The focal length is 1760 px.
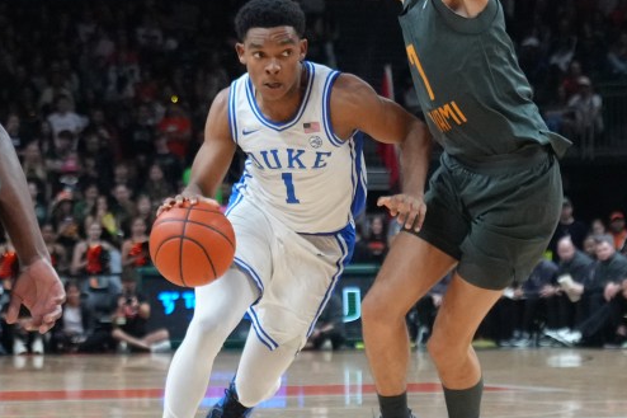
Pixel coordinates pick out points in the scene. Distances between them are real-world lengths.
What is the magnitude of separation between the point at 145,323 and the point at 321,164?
37.3ft

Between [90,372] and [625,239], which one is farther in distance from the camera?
[625,239]

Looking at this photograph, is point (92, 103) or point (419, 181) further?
point (92, 103)

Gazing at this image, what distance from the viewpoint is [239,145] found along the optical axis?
20.9 feet

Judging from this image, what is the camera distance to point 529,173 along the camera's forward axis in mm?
6093

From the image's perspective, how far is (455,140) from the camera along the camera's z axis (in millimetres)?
6175

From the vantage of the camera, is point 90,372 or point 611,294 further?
point 611,294

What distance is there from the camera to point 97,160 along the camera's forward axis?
2164 cm

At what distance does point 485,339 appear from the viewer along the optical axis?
63.6ft

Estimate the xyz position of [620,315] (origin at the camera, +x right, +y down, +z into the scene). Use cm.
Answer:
(323, 112, 1860)

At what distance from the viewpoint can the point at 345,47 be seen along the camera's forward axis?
89.2ft

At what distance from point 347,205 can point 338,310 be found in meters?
11.7

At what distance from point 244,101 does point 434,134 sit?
70 centimetres

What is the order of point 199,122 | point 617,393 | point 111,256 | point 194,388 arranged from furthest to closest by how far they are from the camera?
point 199,122, point 111,256, point 617,393, point 194,388

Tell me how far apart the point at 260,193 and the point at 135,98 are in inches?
700

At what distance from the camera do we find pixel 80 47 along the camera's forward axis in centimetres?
2513

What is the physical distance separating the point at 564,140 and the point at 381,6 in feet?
71.0

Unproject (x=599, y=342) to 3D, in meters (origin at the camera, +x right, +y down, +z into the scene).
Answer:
(3.02, 1.41, 18.63)

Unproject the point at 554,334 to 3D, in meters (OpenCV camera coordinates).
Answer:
(2.59, 1.35, 18.99)

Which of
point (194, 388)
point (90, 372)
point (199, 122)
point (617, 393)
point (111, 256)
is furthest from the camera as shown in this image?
point (199, 122)

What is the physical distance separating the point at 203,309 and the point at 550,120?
1822 centimetres

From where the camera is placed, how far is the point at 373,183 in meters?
23.0

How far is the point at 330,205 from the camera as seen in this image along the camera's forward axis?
6450 mm
